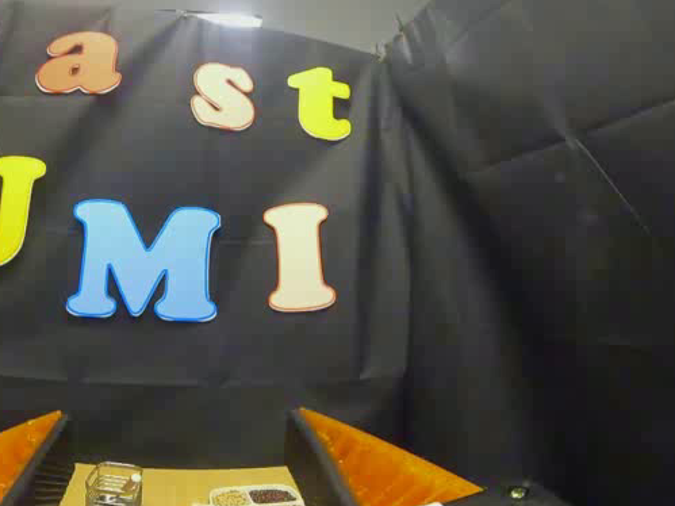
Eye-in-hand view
| the surface at (486,471) distance to camera | 0.707m |
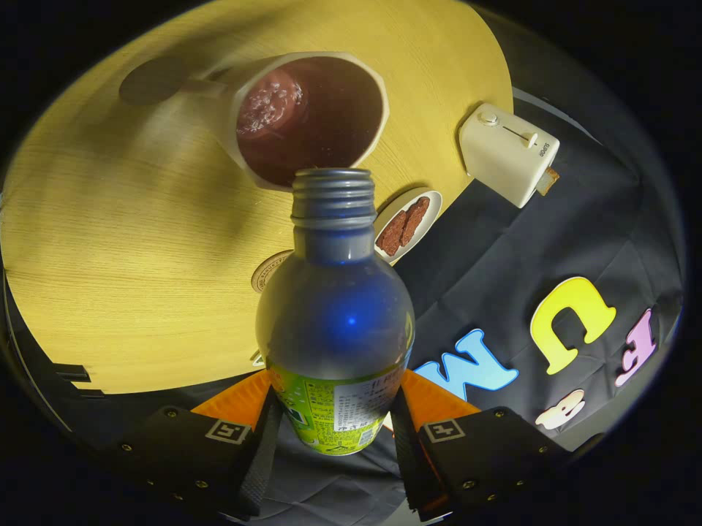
| the surface at (523,307) distance to camera | 0.587m |
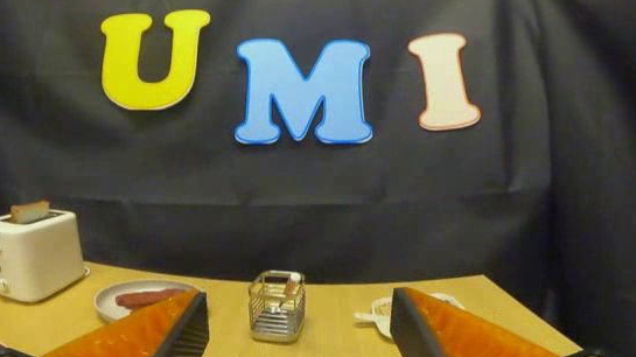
| the surface at (607,64) distance to camera | 0.594m |
